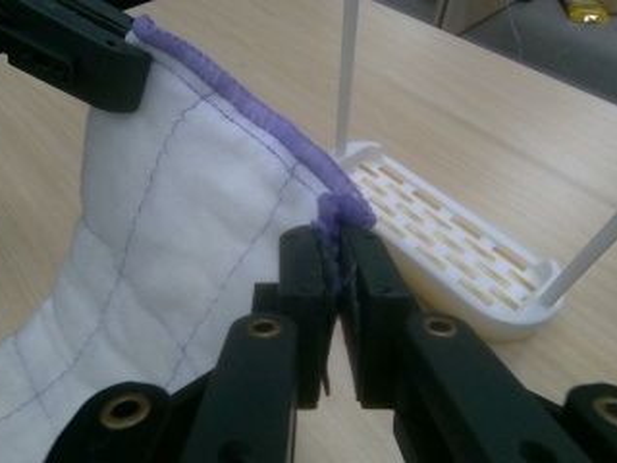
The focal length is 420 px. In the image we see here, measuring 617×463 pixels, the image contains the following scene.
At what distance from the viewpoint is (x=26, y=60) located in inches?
4.67

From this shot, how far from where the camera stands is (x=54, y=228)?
0.28m

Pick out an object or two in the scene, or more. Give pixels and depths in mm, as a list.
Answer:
- hem (255,107): 121 mm

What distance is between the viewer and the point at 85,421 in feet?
0.17

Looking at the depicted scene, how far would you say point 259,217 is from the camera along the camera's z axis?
119 mm

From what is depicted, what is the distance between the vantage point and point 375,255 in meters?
0.09

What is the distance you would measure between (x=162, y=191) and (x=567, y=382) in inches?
8.92

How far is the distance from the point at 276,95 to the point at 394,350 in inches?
13.20

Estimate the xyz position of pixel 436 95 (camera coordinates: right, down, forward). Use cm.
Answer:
(11.5, -12.3, 38.4)

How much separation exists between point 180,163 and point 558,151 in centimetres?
32.2

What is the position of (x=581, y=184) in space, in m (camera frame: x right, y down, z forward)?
(0.202, -0.035, 0.321)

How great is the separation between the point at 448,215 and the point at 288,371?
0.797 ft

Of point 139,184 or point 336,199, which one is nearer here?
point 336,199

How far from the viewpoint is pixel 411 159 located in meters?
0.33

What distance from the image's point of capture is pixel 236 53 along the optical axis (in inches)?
16.41

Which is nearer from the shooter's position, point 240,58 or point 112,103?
point 112,103

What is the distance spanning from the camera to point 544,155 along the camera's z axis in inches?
13.39

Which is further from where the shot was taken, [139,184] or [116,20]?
[139,184]
